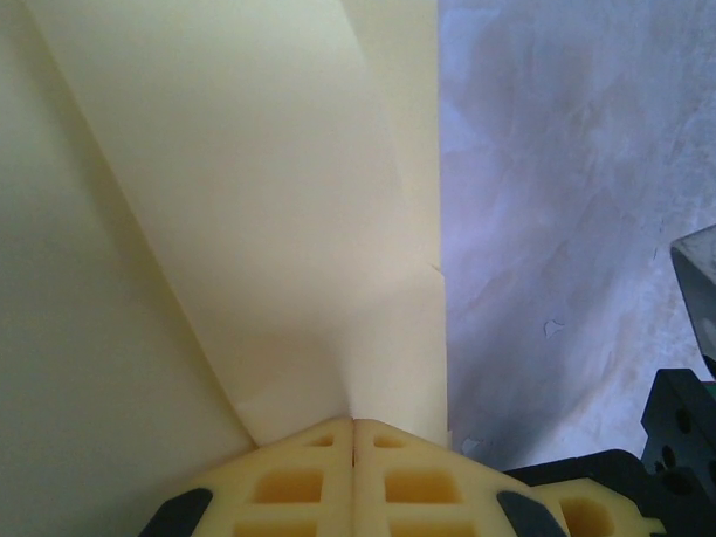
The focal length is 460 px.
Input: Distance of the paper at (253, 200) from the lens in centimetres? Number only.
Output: 7.0
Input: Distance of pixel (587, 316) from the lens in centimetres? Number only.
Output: 18.2
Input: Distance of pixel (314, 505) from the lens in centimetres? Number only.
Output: 6.1
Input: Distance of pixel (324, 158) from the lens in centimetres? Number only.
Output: 7.8
